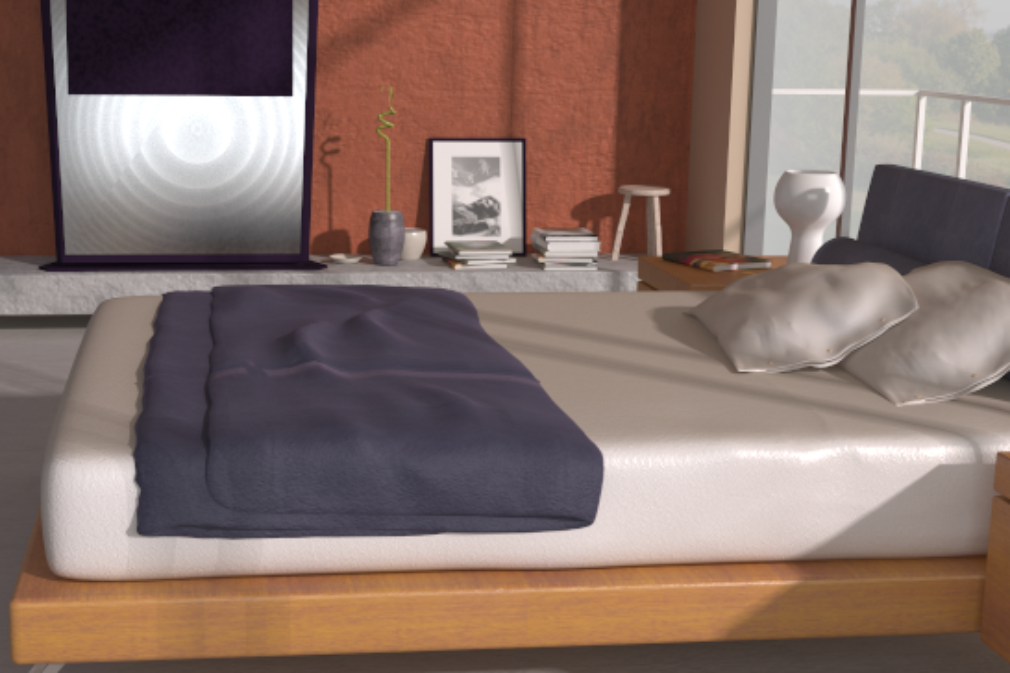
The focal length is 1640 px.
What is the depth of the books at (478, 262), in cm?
748.3
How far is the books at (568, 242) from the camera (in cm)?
748.8
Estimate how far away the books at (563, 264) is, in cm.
750.8
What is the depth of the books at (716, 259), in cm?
556.4
